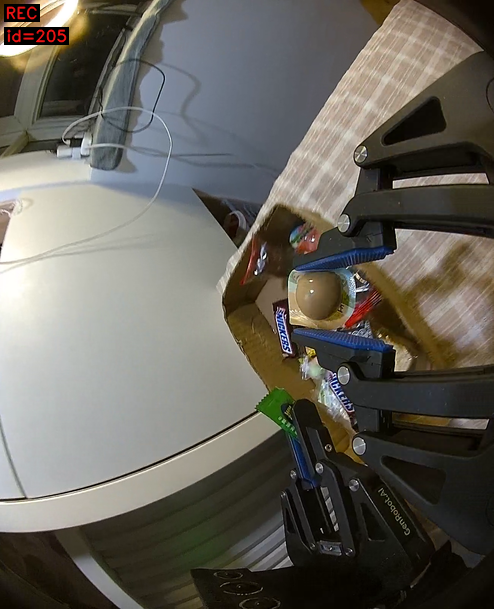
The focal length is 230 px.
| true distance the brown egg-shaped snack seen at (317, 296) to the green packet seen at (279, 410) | 8.6 centimetres. |
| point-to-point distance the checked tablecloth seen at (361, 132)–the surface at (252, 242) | 17.9 centimetres. |
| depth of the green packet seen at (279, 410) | 14.8 centimetres. |
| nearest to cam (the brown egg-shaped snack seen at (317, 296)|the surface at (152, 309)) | The brown egg-shaped snack seen at (317, 296). |
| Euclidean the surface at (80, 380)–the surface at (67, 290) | 14.4 centimetres. |
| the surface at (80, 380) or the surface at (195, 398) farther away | The surface at (195, 398). |
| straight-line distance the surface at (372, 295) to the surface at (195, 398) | 24.2 centimetres. |
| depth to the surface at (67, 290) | 28.4 centimetres. |
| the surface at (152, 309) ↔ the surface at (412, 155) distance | 35.4 centimetres. |
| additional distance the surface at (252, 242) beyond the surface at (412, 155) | 20.2 centimetres. |
